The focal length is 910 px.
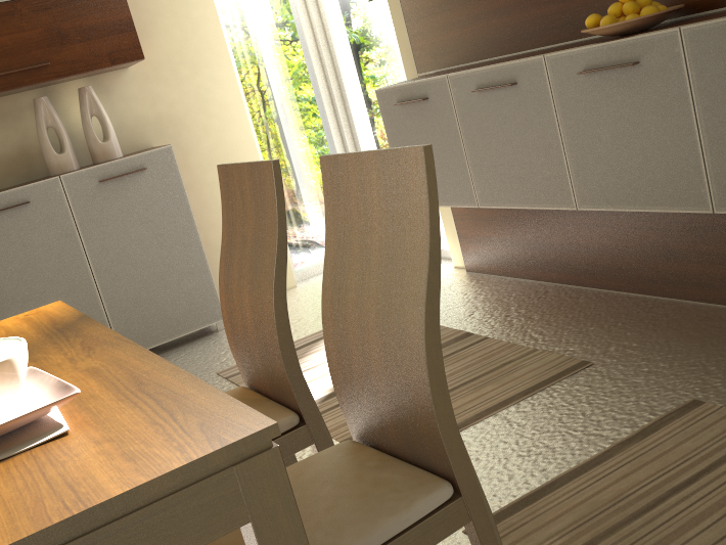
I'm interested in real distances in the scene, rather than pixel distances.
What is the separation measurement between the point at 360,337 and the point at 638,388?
1.46m

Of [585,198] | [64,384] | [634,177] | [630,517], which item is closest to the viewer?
[64,384]

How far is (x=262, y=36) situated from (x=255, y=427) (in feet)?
15.0

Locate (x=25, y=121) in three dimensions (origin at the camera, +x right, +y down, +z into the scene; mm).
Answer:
(-1715, -770, 4666)

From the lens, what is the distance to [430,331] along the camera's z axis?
1.46 m

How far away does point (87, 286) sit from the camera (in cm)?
454

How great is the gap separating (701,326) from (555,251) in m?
0.97

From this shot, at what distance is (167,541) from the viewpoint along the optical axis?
1.03m

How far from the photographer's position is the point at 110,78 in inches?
191

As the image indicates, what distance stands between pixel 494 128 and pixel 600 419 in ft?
4.38

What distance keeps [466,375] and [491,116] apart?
102 centimetres

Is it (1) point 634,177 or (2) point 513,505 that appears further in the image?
(1) point 634,177

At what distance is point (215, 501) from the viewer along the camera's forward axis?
105 centimetres

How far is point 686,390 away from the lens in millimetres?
2682

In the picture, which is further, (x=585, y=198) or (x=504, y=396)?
(x=585, y=198)

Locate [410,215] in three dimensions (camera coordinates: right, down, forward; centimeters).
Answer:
(8, -9, 149)

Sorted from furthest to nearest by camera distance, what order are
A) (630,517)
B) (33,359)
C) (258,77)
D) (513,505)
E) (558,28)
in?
(258,77)
(558,28)
(513,505)
(630,517)
(33,359)

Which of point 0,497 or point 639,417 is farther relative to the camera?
point 639,417

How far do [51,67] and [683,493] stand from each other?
3.51 metres

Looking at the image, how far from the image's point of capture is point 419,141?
4020 mm

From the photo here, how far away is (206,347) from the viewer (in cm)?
465

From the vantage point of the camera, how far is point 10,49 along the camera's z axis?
14.1ft

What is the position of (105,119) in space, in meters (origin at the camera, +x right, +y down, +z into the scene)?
(-1.30, -0.78, 4.64)
